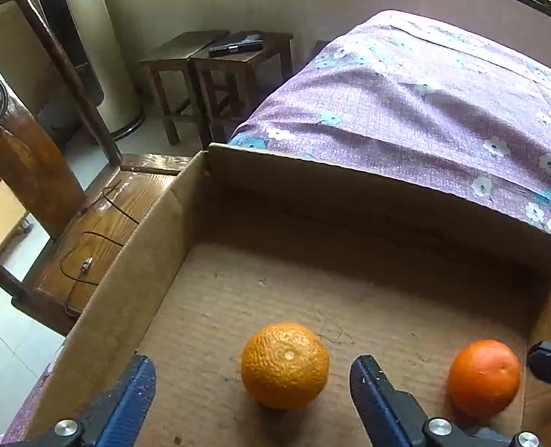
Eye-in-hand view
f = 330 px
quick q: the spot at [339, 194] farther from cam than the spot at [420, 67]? nope
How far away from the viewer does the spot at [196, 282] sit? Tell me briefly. Roughly 16.0cm.
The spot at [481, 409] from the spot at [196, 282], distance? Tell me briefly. approx 14.5cm
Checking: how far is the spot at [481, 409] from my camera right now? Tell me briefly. Close to 9.8cm.
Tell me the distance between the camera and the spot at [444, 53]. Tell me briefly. 39.3cm from the camera.
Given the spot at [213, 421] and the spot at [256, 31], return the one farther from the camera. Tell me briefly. The spot at [256, 31], by depth.
